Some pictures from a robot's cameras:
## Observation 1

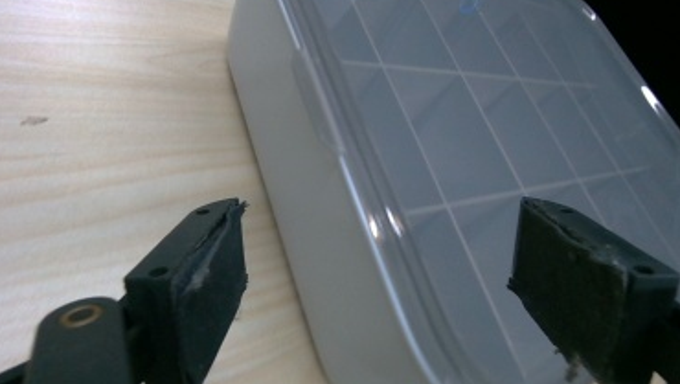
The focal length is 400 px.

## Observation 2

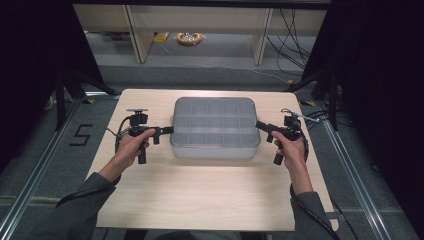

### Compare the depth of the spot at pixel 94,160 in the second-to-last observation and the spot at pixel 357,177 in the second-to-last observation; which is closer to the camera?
the spot at pixel 357,177 in the second-to-last observation

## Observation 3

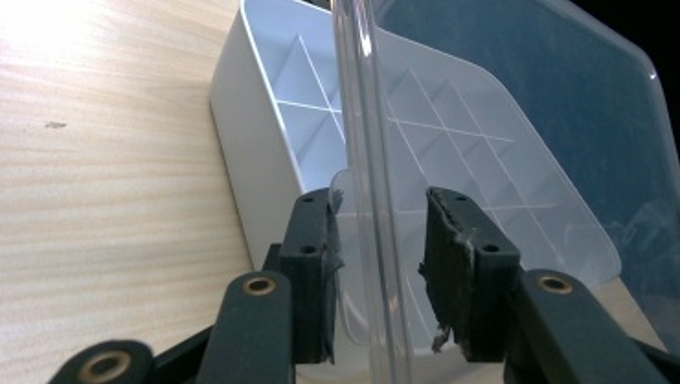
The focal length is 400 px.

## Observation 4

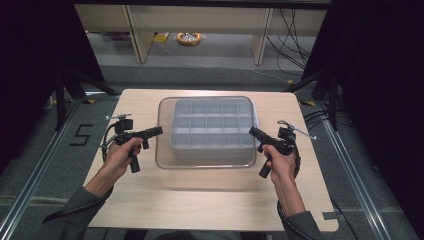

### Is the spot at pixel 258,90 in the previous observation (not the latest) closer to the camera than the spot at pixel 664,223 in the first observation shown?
yes

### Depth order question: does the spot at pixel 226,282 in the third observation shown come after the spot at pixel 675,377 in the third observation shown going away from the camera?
yes

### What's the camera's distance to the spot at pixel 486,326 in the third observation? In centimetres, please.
7.8 cm

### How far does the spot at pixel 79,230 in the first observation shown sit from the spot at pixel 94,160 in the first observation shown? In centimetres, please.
3.2 cm

